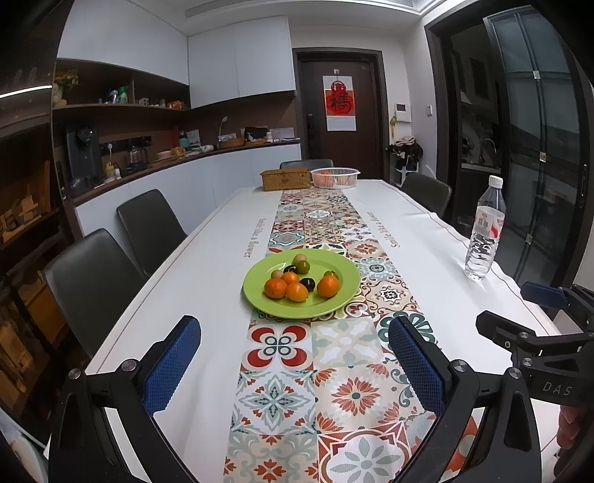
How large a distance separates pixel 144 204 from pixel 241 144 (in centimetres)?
133.5

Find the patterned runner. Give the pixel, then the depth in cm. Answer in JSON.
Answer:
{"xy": [334, 372], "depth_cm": 26.4}

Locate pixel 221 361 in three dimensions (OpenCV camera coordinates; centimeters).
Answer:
(-10.5, 15.6, 29.0)

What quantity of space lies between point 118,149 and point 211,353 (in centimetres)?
169.5

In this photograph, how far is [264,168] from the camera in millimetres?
2026

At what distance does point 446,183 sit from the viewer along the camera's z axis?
5.564ft

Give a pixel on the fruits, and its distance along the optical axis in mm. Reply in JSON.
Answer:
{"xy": [297, 284], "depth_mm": 386}

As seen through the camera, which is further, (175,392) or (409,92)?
(409,92)

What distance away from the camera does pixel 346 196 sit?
972 mm

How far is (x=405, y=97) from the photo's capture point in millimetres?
1850

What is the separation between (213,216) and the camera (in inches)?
35.28

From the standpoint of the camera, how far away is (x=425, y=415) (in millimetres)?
182

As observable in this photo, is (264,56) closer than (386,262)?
No

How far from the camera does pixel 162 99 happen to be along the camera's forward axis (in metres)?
1.58

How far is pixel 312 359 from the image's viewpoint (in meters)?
0.29

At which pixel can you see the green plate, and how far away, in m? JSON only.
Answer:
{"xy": [343, 301], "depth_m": 0.358}

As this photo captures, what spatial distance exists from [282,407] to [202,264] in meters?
0.42

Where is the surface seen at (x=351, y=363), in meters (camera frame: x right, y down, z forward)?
(0.076, 0.148, 0.273)

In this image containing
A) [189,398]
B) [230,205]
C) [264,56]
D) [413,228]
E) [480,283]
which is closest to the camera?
[189,398]

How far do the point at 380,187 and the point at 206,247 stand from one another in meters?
0.92
